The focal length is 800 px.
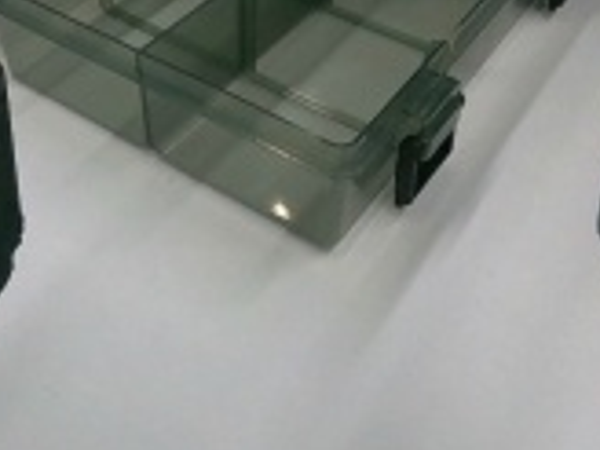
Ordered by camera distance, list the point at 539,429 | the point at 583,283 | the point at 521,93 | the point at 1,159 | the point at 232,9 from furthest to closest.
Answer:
the point at 521,93 > the point at 232,9 > the point at 583,283 > the point at 539,429 > the point at 1,159

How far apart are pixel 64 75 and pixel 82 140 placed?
21mm

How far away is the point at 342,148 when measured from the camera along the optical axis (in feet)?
0.61

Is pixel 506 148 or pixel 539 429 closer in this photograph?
pixel 539 429

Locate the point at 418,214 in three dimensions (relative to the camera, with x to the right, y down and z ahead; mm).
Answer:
(33, -4, 229)

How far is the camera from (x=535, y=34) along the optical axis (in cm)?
28.7

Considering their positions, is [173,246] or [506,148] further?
[506,148]

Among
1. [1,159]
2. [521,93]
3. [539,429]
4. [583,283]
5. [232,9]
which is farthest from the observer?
[521,93]

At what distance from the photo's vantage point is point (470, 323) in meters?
0.21

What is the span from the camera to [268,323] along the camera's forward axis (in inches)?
8.00

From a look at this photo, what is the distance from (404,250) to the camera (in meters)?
0.22

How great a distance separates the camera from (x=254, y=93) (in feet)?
0.84

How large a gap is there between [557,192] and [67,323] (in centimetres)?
14.3

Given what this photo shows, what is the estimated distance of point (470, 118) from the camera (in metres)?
0.26

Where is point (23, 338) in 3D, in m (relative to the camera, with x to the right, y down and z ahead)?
(-0.068, 0.028, 0.196)

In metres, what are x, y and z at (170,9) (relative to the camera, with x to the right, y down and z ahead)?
(-0.048, -0.079, 0.283)

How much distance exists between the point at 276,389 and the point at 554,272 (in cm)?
8.2

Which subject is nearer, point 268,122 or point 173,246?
point 268,122

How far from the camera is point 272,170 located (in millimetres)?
208

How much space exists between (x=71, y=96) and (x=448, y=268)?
125 mm

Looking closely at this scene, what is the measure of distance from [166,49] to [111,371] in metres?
0.09

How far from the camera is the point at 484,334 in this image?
20.5cm

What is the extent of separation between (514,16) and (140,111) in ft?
0.46
